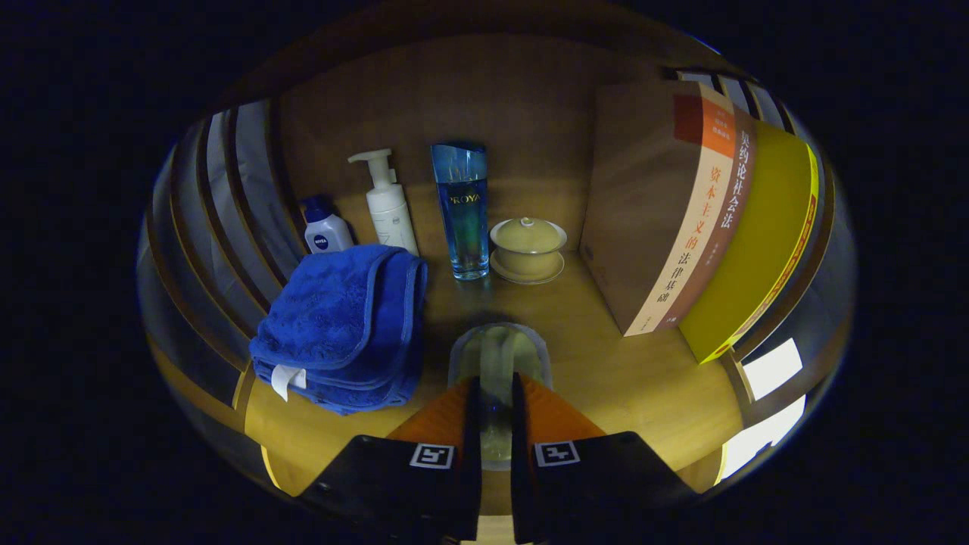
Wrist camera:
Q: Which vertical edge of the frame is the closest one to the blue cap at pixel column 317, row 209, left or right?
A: Left.
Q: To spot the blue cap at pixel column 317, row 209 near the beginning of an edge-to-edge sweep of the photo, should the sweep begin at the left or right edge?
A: Left.
